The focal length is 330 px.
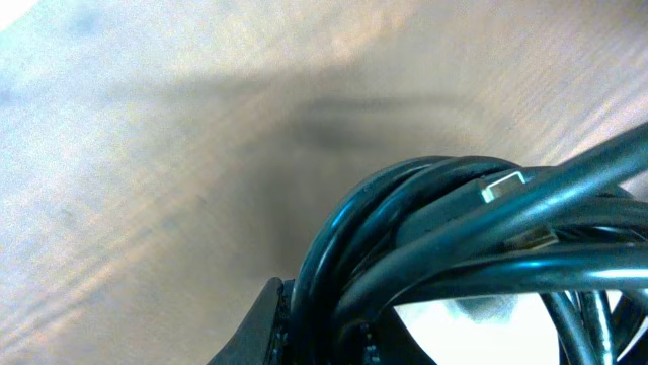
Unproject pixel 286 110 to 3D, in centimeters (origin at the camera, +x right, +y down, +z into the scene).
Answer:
(-3.3, -5.9, 26.7)

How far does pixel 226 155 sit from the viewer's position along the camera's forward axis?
268mm

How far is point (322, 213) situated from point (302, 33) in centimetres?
15.8

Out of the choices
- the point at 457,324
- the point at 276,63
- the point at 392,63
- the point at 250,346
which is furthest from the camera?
the point at 276,63

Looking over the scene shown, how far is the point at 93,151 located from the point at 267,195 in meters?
0.178

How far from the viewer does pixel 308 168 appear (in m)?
0.250

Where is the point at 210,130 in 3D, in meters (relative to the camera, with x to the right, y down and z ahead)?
(-0.098, -0.044, 0.277)

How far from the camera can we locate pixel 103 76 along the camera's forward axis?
31.8 cm

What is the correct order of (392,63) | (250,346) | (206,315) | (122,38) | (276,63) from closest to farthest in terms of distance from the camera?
1. (250,346)
2. (206,315)
3. (392,63)
4. (276,63)
5. (122,38)

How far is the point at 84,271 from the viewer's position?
26.7cm

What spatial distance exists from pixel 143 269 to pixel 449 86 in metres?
0.274

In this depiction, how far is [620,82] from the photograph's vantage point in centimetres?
22.1

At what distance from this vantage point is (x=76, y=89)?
32.1 centimetres

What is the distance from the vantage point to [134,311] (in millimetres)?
250

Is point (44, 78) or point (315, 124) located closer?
point (315, 124)

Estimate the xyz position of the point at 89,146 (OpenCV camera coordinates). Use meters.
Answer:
(-0.218, -0.033, 0.300)

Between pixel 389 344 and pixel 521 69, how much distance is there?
24.5cm

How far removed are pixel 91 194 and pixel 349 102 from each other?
9.33 inches

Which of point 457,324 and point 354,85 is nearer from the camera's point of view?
point 457,324

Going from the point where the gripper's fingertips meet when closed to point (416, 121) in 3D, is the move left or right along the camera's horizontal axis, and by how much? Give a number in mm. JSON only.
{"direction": "right", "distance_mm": 68}

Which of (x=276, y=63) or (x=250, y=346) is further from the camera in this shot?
(x=276, y=63)

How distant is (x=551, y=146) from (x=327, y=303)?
0.212m

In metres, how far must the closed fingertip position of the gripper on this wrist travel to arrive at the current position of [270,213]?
0.158

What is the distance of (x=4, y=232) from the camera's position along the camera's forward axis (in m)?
0.294

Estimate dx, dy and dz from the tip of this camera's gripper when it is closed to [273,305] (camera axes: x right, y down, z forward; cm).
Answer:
(-1.1, -0.5, -1.9)

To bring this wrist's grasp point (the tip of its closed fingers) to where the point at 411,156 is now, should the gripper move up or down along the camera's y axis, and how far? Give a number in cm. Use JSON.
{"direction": "up", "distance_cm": 5.2}

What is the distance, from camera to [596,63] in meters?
0.227
